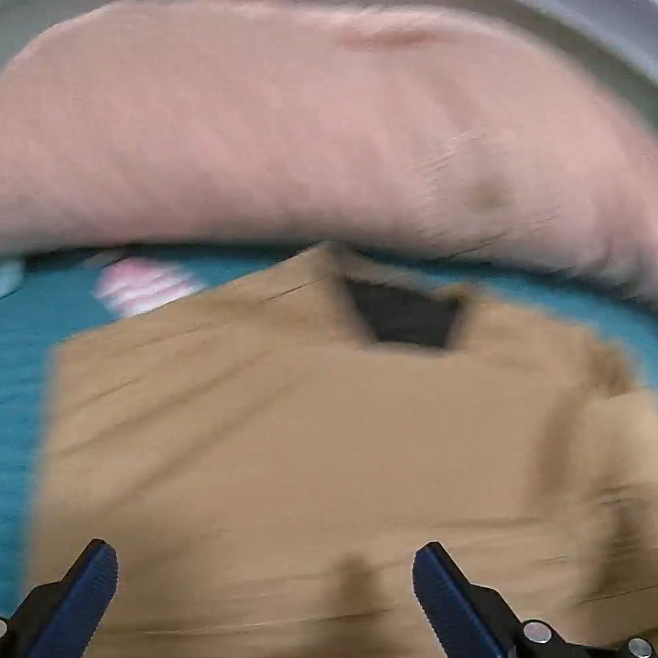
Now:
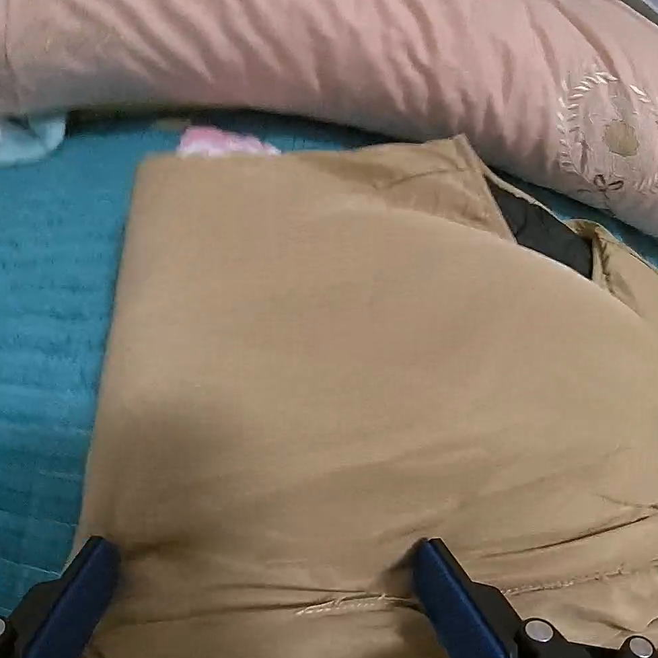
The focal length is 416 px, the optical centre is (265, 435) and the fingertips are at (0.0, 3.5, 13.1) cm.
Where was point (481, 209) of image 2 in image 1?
[332, 318]
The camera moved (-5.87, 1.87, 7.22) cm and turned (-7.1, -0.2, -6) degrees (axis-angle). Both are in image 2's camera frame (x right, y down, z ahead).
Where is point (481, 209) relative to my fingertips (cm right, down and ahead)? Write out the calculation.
Same point in image 1: (332, 318)
Lens distortion: too large to triangulate
Estimated depth ≈ 17.6 cm
Right of the camera ≈ 11.6 cm
Down from the camera ≈ -12.1 cm
Offset = (right, down, depth) − fingertips = (11.6, -12.1, 17.6) − (0.0, 3.5, 13.1) = (11.6, -15.6, 4.5) cm
If I closed now, would that point be between the fingertips? no
